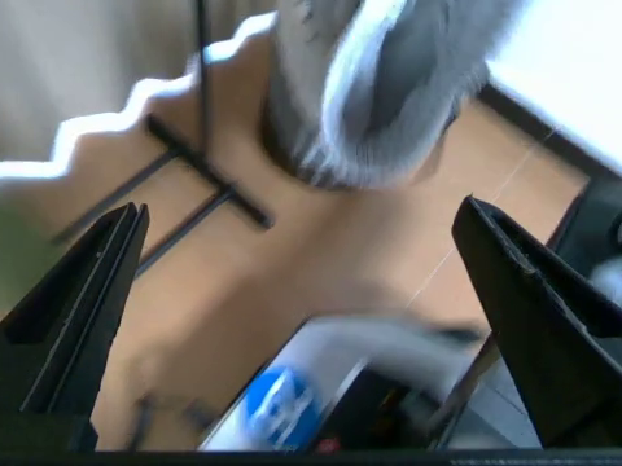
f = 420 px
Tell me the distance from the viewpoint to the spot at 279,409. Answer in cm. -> It's about 55.2 cm away.
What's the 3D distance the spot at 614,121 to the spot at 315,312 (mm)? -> My estimate is 907 mm.
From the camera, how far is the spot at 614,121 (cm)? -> The spot at 614,121 sits about 112.7 cm away.
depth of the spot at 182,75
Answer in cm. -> Somewhere near 103.6 cm.
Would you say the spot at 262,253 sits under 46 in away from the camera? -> Yes.
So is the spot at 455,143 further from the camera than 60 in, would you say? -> No.
